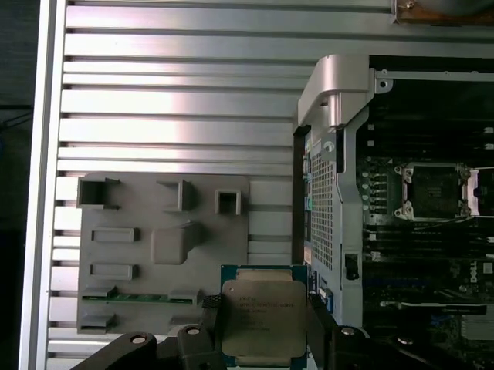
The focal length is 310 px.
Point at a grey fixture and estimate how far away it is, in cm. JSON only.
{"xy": [163, 247], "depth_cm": 25.9}
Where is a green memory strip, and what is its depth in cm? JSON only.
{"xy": [143, 296], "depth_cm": 38.5}
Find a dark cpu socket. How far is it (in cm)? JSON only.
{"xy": [432, 192], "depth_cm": 38.4}
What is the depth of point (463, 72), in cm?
24.2
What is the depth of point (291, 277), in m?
0.16
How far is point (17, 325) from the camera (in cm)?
120.1
